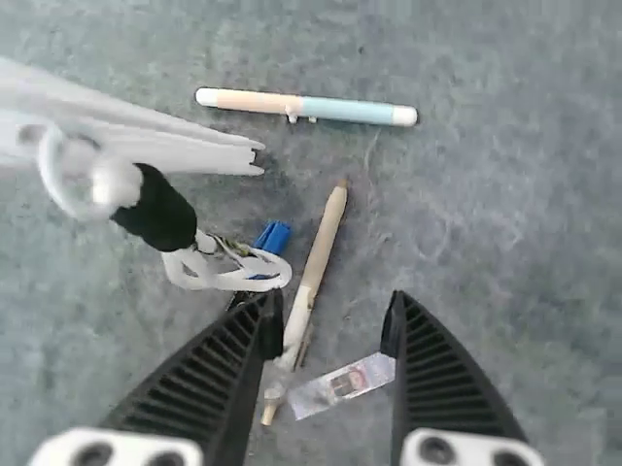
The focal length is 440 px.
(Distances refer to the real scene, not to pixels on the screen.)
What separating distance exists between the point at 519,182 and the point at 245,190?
164mm

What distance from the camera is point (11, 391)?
0.879ft

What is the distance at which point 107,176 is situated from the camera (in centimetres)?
15.0

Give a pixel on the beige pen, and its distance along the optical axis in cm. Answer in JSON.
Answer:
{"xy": [318, 254], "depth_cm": 25.3}

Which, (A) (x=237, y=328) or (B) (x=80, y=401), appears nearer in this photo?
(A) (x=237, y=328)

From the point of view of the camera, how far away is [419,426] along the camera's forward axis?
0.08 m

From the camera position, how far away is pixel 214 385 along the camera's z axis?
0.300 ft

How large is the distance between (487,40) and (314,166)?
14.0cm

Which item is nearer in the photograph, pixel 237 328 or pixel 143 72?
pixel 237 328

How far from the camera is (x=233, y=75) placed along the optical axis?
0.30m

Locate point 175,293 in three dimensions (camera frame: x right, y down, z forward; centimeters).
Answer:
(-8.8, 3.6, 26.6)

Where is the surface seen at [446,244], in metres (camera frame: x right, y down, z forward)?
(0.072, 0.006, 0.249)

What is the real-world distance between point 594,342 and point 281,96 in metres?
0.23

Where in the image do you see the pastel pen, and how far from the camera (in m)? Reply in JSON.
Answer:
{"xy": [306, 108], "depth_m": 0.278}

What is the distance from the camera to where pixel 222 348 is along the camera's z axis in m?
0.10

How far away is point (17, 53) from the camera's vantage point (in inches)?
13.70

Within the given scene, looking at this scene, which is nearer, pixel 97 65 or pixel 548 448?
pixel 548 448

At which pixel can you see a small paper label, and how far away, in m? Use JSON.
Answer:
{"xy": [335, 383], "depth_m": 0.240}

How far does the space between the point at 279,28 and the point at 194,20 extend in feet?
0.22

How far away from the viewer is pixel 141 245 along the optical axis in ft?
0.91
